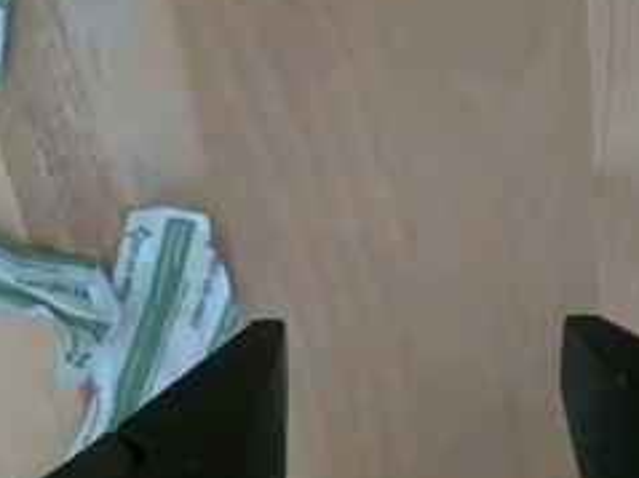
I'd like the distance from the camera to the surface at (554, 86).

20 centimetres

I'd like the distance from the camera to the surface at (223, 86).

20 centimetres

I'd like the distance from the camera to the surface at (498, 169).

21 centimetres

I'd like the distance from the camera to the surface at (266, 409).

9 centimetres

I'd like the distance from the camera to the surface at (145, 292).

21 centimetres

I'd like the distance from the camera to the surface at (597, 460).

9 centimetres

